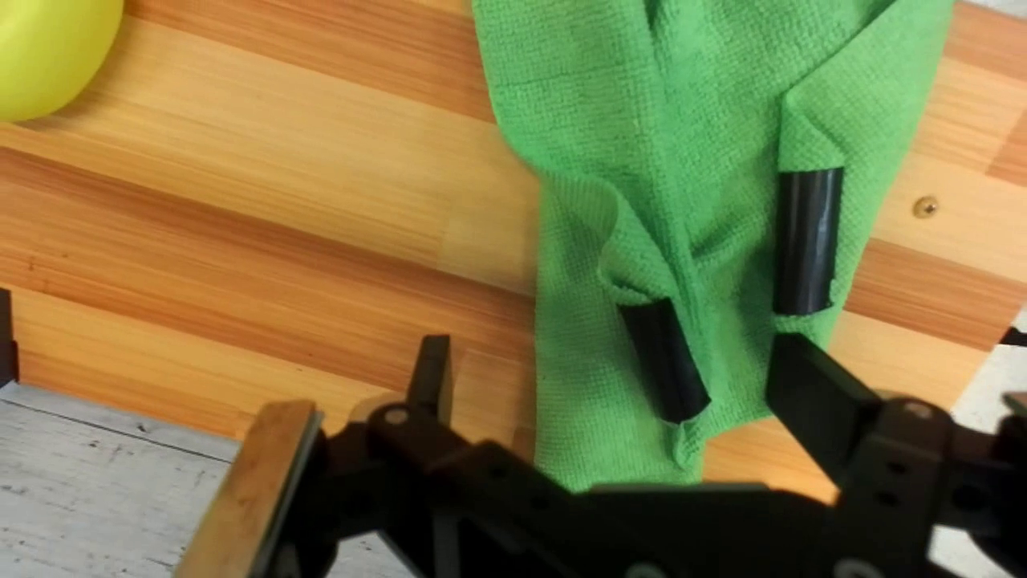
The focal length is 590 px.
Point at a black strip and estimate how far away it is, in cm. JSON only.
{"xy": [675, 388], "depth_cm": 19.7}
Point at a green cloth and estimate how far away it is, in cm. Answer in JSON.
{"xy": [668, 99], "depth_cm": 18.6}
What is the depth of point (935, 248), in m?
0.214
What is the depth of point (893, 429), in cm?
11.0
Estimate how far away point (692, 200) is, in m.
0.202
